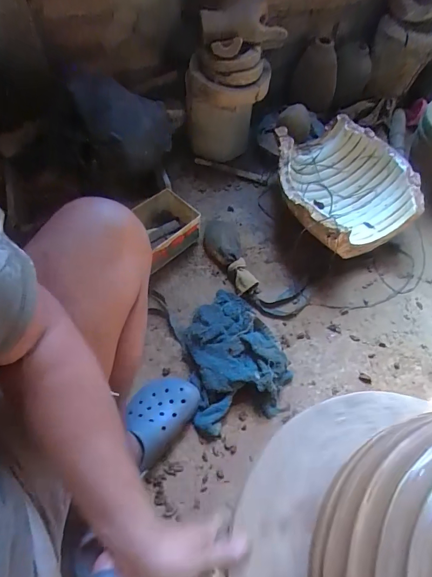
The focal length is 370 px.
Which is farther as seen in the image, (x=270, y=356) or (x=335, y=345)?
(x=335, y=345)

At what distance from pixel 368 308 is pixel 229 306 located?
329 millimetres

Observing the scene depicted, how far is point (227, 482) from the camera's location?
0.689 m

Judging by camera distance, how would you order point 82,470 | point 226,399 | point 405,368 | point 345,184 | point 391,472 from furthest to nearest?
point 345,184, point 405,368, point 226,399, point 82,470, point 391,472

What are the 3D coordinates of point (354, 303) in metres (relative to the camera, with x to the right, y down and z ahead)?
(0.324, 0.035, 0.865)

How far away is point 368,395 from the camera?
498 mm

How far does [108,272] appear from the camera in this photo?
433mm

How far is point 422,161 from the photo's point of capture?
1.011m

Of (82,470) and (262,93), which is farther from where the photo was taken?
(262,93)

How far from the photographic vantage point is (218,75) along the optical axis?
90.7 centimetres

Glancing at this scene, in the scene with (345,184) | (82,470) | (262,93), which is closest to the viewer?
(82,470)

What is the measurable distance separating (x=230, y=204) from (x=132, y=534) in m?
0.804

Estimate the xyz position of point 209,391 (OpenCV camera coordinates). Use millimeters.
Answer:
(-13, 202, 727)

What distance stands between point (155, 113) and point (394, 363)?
0.787 metres

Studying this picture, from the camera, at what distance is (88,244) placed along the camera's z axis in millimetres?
429

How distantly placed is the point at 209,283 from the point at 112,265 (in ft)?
1.486

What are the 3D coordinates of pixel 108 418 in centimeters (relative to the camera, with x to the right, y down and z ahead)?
(-10.7, 12.9, 36.9)

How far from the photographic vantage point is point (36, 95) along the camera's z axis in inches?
30.24

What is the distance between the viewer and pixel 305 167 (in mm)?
967

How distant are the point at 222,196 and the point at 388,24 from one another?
0.691 m

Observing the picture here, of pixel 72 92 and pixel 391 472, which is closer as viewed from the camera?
pixel 391 472

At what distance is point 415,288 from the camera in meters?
0.900

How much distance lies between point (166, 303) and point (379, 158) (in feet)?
2.074
